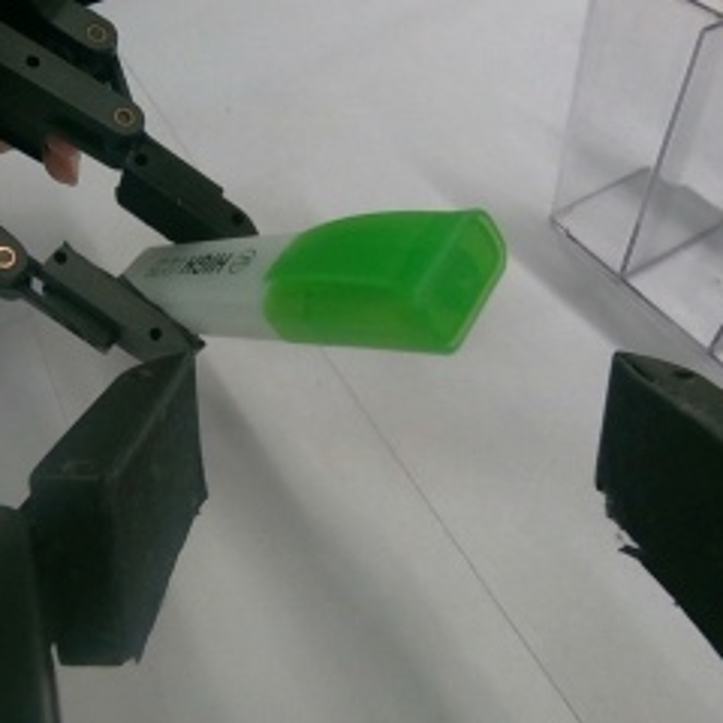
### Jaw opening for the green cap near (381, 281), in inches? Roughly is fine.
1 in

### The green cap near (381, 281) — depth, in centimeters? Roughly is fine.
11 cm

